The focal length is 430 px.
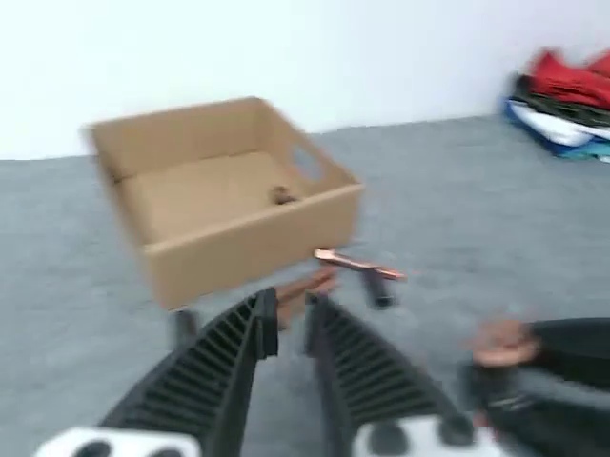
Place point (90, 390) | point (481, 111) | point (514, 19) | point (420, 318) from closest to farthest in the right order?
point (90, 390) → point (420, 318) → point (514, 19) → point (481, 111)

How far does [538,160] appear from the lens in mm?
577

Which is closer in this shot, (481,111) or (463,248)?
(463,248)

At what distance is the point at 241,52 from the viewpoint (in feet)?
1.549

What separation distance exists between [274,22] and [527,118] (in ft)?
1.267

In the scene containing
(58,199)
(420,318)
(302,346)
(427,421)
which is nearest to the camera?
(427,421)

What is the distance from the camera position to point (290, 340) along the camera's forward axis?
322 mm

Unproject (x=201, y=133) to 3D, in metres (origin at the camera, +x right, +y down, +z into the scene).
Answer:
(-0.110, -0.103, 0.465)

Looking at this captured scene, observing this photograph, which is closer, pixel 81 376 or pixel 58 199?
pixel 81 376

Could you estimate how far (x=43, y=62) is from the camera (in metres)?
0.410

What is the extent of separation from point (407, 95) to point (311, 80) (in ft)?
0.493

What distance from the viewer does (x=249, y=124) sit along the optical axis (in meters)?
0.485

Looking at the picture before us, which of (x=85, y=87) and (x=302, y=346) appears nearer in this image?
(x=302, y=346)

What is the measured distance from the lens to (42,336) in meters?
0.304

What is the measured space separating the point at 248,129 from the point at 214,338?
40.6cm

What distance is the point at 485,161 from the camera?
56.3 cm

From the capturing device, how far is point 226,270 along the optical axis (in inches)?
13.34

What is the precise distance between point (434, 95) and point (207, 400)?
604 mm

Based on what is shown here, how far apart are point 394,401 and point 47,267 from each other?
0.352m

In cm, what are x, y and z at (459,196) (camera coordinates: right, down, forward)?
(17.8, -3.7, 49.3)

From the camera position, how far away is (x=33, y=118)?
1.438 feet

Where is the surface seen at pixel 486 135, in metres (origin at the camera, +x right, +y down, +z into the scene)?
(0.262, -0.134, 0.619)

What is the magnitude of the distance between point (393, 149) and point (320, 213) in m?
0.246
